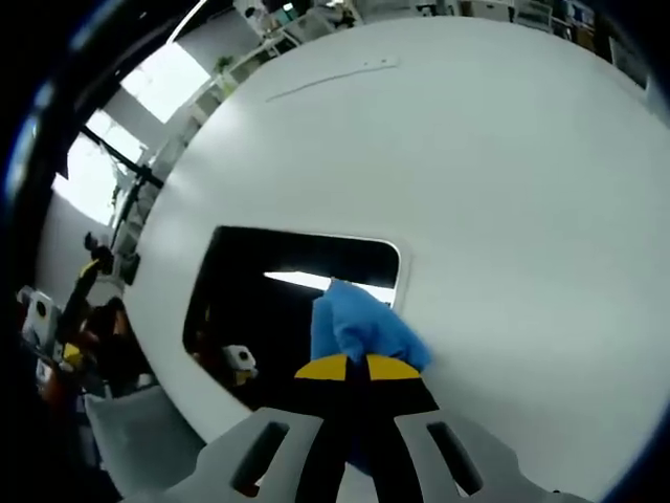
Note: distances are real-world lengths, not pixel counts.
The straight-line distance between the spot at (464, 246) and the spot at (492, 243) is 2.1 cm.
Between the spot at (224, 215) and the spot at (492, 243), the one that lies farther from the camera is the spot at (224, 215).
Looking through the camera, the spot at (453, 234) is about 13.8 cm away.
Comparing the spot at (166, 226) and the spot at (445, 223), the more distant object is the spot at (166, 226).
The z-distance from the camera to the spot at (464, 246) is 13.2 cm.
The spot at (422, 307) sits 13.0 cm from the camera.
